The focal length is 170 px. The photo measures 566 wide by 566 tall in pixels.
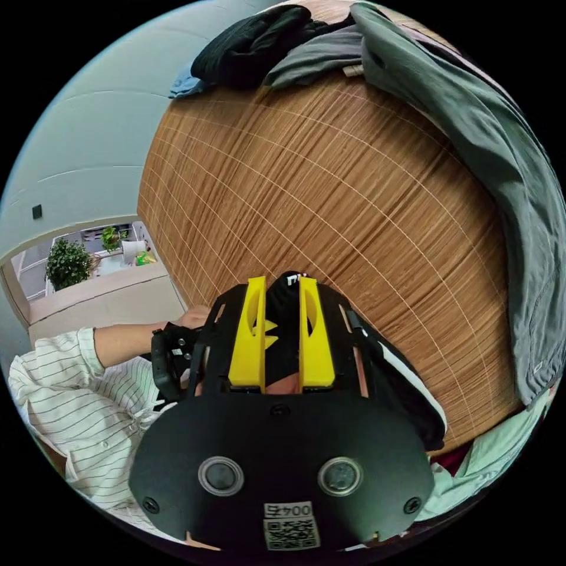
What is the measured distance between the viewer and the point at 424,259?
136 mm

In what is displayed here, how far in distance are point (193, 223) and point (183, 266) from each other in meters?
0.123

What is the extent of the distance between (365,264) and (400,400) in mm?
195

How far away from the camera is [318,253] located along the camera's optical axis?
0.652 ft

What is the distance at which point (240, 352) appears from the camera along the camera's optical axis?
0.227 feet

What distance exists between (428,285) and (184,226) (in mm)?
461

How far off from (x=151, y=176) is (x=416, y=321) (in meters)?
0.799

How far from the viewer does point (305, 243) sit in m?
0.203

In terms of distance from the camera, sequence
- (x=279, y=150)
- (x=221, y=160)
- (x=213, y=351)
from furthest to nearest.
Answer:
(x=221, y=160) > (x=279, y=150) > (x=213, y=351)

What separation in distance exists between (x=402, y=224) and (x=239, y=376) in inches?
7.64

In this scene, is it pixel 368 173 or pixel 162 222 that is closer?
pixel 368 173

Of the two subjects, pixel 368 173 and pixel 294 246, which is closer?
pixel 368 173

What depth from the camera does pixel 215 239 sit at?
289 millimetres

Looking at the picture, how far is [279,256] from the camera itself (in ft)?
0.749

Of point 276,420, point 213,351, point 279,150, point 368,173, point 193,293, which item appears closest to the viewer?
point 276,420

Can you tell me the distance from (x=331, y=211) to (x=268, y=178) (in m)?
0.103

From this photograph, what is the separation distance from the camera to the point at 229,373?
0.061m

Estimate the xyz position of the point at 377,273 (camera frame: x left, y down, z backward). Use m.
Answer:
(-0.109, -0.016, -0.168)

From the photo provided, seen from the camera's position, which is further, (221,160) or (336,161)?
(221,160)

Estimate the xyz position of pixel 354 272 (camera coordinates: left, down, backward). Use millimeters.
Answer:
(-85, -18, -182)

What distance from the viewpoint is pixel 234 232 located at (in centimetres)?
25.9

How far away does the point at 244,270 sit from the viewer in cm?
27.1

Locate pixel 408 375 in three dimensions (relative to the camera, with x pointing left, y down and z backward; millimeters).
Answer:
(-156, 108, -148)
